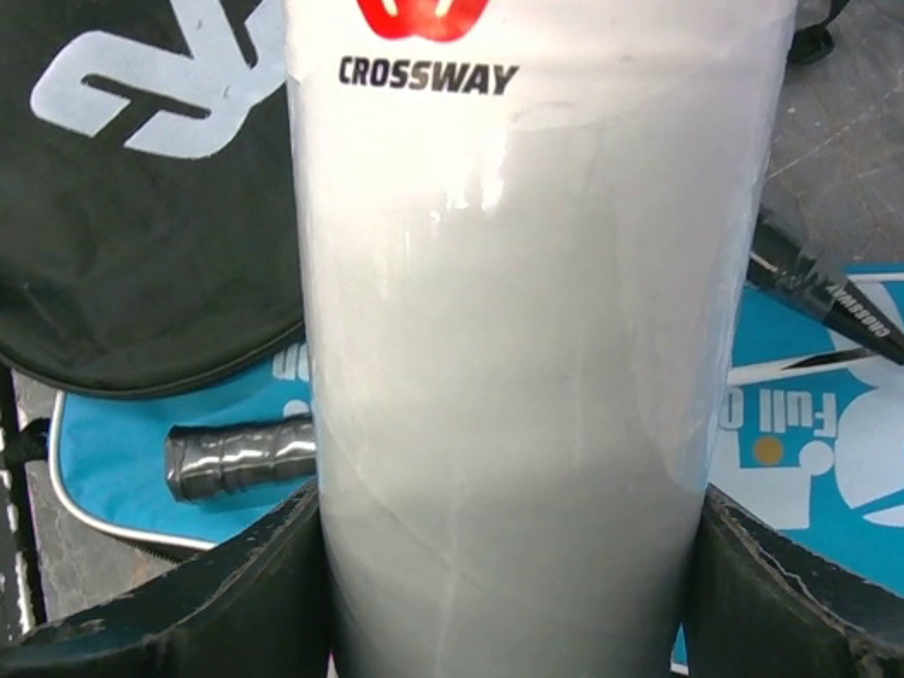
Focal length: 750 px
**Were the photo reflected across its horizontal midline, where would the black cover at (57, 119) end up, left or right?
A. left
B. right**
A

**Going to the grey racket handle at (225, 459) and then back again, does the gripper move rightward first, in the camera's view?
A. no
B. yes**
A

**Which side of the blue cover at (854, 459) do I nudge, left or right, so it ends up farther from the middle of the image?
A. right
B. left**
B

